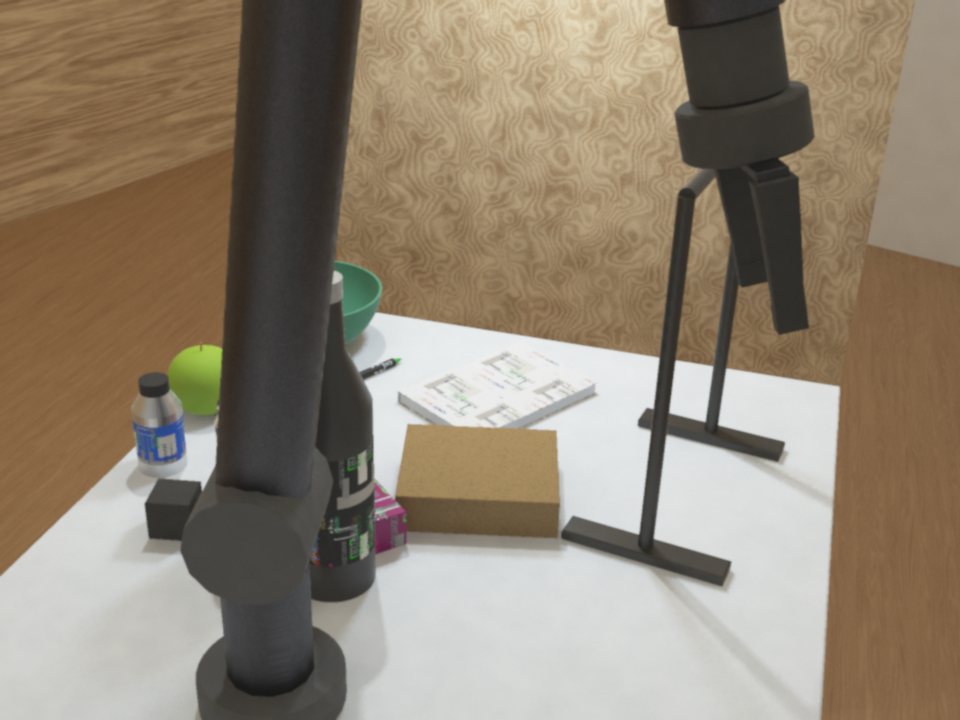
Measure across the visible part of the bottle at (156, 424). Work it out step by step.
Physical size ≈ 5.0 cm
Opposite edges: (133, 427), (183, 422)
Size in the image = √((183 − 133)² + (427 − 422)²) = 50 px
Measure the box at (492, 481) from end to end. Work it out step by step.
Physical size ≈ 15.7 cm
Opposite edges: (398, 477), (558, 484)
Size in the image = √((558 − 398)² + (484 − 477)²) = 160 px
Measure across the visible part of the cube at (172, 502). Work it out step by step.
Physical size ≈ 5.7 cm
Opposite edges: (170, 539), (174, 479)
Size in the image = √((174 − 170)² + (539 − 479)²) = 60 px
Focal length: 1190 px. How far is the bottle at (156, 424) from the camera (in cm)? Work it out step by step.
Depth = focal length × physical size / size in the image = 1190 × 5.0 / 50 = 119.0 cm
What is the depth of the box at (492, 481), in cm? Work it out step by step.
Depth = focal length × physical size / size in the image = 1190 × 15.7 / 160 = 116.8 cm
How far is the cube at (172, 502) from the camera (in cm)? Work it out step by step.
Depth = focal length × physical size / size in the image = 1190 × 5.7 / 60 = 113.0 cm
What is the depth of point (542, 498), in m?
1.140
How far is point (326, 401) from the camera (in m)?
0.971
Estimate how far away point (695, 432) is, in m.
1.313
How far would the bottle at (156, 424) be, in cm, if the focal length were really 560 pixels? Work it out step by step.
Depth = focal length × physical size / size in the image = 560 × 5.0 / 50 = 56.0 cm
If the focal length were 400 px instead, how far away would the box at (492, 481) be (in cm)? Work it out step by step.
Depth = focal length × physical size / size in the image = 400 × 15.7 / 160 = 39.2 cm
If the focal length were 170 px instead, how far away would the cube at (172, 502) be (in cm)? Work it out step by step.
Depth = focal length × physical size / size in the image = 170 × 5.7 / 60 = 16.1 cm
